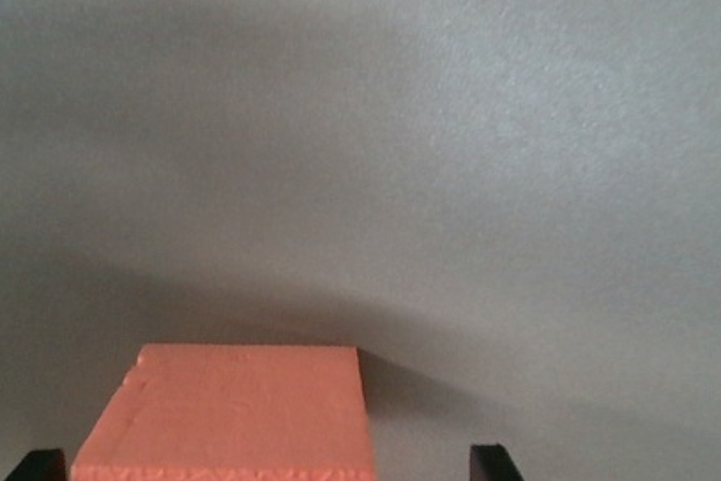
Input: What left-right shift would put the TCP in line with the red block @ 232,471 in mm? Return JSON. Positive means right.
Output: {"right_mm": -5}
